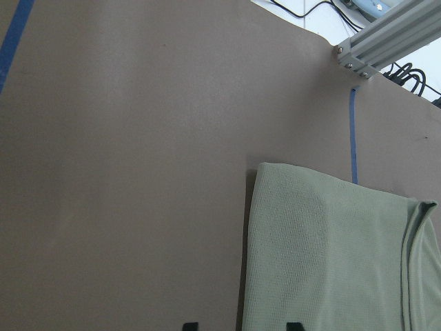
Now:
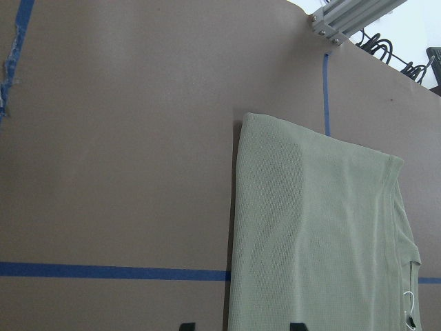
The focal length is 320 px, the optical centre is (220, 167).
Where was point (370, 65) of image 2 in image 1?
[402, 100]
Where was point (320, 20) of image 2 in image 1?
[346, 52]
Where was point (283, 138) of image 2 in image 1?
[304, 189]
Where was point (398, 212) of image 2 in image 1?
[435, 269]
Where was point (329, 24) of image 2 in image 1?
[357, 57]
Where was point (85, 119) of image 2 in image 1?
[68, 179]
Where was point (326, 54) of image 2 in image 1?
[353, 89]
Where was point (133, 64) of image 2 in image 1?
[130, 110]
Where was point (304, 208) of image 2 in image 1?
[328, 273]
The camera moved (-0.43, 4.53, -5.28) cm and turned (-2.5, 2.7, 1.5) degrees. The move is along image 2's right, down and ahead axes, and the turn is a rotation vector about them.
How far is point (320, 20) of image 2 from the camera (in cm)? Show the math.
Match in image 1: (346, 52)
Lens distortion: small
Corrected for the turn = (346, 52) rotated by (2.5, -2.7, -1.5) degrees = (328, 35)
Disparity in y = 35 − 20 = 15 px
Pixels from centre = 35 − 167 = -132 px
Depth = (focal length × move down − pixels from centre × move ahead) ÷ disparity = (320 × 4.53 − (-132) × (-5.28)) ÷ 15 = (1449.6 − 696.96) ÷ 15 = 752.64 ÷ 15 = 50.2 cm
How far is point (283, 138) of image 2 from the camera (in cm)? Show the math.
Match in image 1: (304, 189)
Lens distortion: small
Corrected for the turn = (304, 189) rotated by (2.5, -2.7, -1.5) degrees = (288, 173)
Disparity in y = 173 − 138 = 35 px
Pixels from centre = 173 − 167 = 6 px
Depth = (focal length × move down − pixels from centre × move ahead) ÷ disparity = (320 × 4.53 − 6 × (-5.28)) ÷ 35 = (1449.6 − (-31.68)) ÷ 35 = 1481.28 ÷ 35 = 42.3 cm
